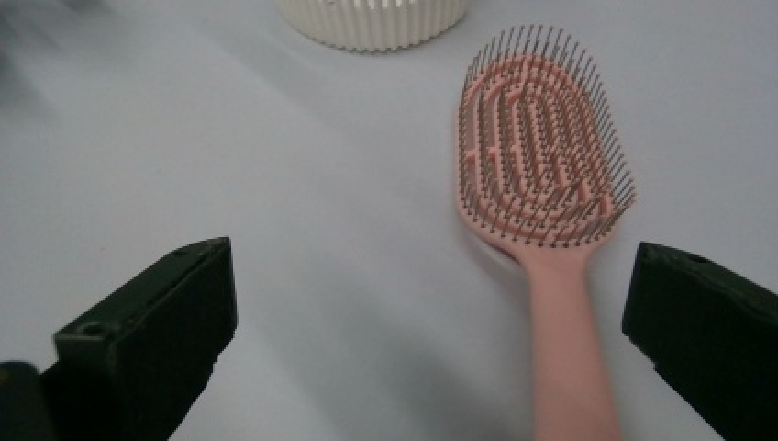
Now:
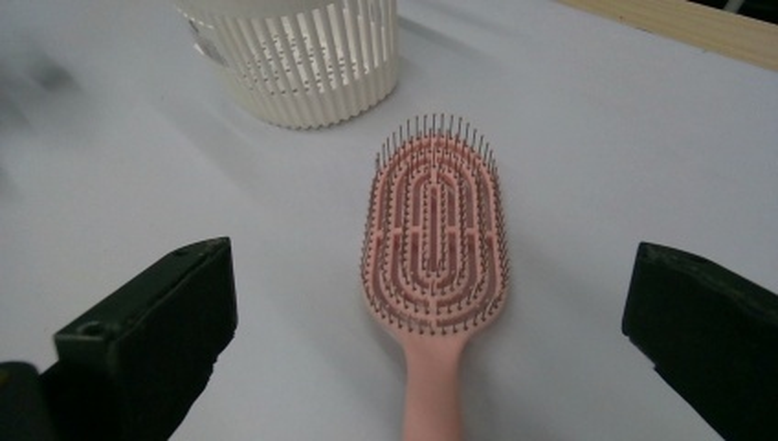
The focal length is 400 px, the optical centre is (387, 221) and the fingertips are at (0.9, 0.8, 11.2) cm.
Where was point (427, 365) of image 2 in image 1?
[550, 277]
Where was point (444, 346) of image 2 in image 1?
[568, 258]
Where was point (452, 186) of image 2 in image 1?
[546, 106]
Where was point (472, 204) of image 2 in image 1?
[569, 125]
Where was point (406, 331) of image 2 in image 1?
[522, 244]
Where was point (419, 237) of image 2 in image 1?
[517, 156]
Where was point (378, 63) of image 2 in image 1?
out of view
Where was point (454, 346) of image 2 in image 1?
[578, 258]
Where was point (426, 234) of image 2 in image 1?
[524, 153]
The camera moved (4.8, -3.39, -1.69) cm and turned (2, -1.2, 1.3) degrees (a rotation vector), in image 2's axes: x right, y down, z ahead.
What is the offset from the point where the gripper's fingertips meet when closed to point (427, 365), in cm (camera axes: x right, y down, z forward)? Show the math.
In image 1: (550, 277)
Lens distortion: small
With the camera's turn undone = (550, 277) rotated by (-2, 1.2, -1.3) degrees = (562, 288)
Parallax in x = 562 − 427 = 135 px
Pixels from centre = 562 − 387 = 175 px
Depth = (focal length × move right − pixels from centre × move ahead) ÷ parallax = (400 × 4.8 − 175 × (-1.69)) ÷ 135 = (1920 − (-295.75)) ÷ 135 = 2215.75 ÷ 135 = 16.4 cm
Right of the camera = (x − centre x) × depth ÷ focal length = (427 − 387) × 16.4 ÷ 400 = 1.6 cm
Down from the camera = (y − centre y) × depth ÷ focal length = (365 − 221) × 16.4 ÷ 400 = 5.9 cm
Offset = (right, down, depth) − fingertips = (1.6, 5.9, 16.4) − (0.9, 0.8, 11.2) = (0.7, 5.1, 5.2) cm
Between the fingers? no
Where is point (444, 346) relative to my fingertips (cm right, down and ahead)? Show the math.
In image 1: (568, 258)
Lens distortion: small
With the camera's turn undone = (568, 258) rotated by (-2, 1.2, -1.3) degrees = (580, 268)
Parallax in x = 580 − 444 = 136 px
Pixels from centre = 580 − 387 = 193 px
Depth = (focal length × move right − pixels from centre × move ahead) ÷ parallax = (400 × 4.8 − 193 × (-1.69)) ÷ 136 = (1920 − (-326.17)) ÷ 136 = 2246.17 ÷ 136 = 16.5 cm
Right of the camera = (x − centre x) × depth ÷ focal length = (444 − 387) × 16.5 ÷ 400 = 2.4 cm
Down from the camera = (y − centre y) × depth ÷ focal length = (346 − 221) × 16.5 ÷ 400 = 5.2 cm
Offset = (right, down, depth) − fingertips = (2.4, 5.2, 16.5) − (0.9, 0.8, 11.2) = (1.5, 4.4, 5.3) cm
Between the fingers? no
